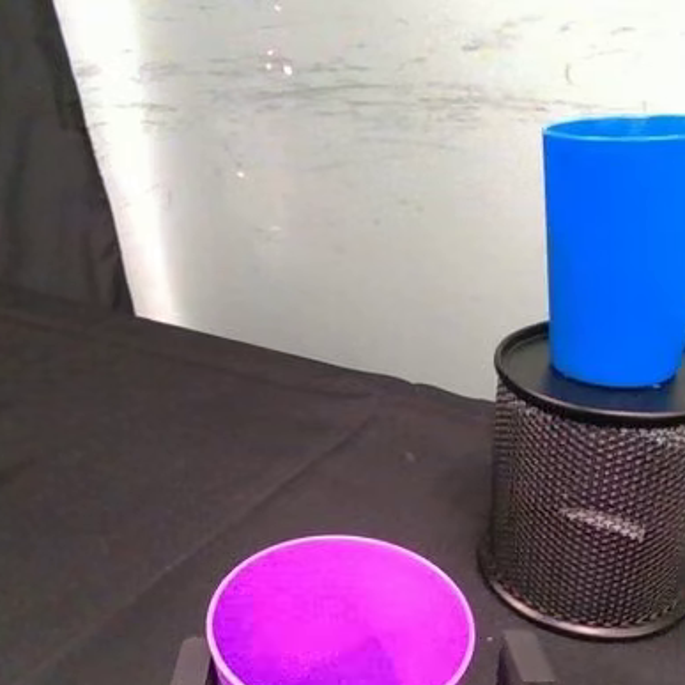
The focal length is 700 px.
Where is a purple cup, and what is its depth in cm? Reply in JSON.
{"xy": [338, 636], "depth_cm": 16.7}
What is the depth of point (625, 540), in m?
0.244
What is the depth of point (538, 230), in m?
0.675
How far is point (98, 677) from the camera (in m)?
0.265
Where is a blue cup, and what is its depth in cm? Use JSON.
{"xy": [641, 190], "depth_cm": 20.4}
